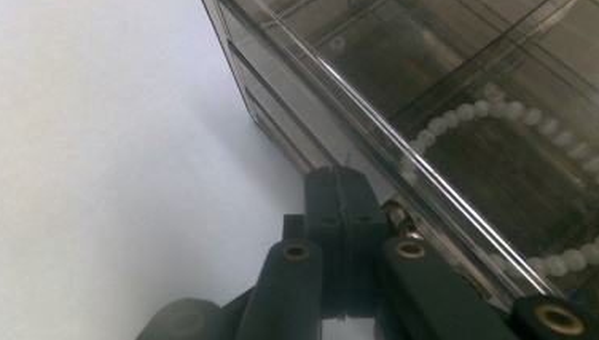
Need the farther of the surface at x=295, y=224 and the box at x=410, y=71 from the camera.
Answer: box at x=410, y=71
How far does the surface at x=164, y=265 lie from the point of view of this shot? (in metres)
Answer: 0.186
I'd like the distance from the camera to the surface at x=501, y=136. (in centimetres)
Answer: 17.6
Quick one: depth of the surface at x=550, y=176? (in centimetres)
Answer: 16.5
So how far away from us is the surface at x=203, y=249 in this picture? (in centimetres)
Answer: 18.7
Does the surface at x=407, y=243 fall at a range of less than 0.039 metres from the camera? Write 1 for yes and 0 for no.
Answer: 0
